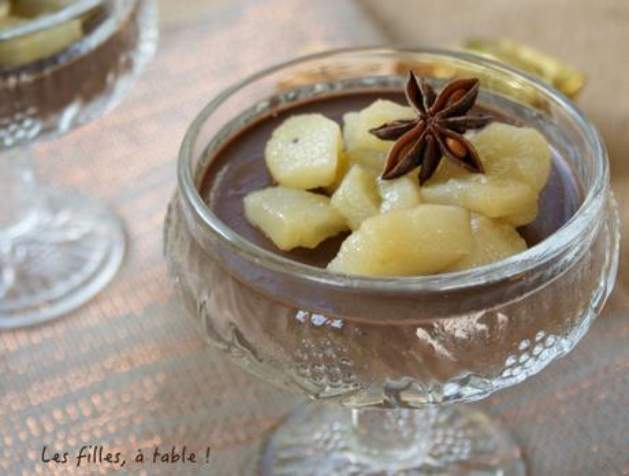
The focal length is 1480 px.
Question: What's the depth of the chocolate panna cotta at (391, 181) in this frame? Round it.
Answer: 31 cm

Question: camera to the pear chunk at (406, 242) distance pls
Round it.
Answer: 28 cm

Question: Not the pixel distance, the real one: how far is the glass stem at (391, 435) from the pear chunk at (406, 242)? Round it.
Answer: 9 cm

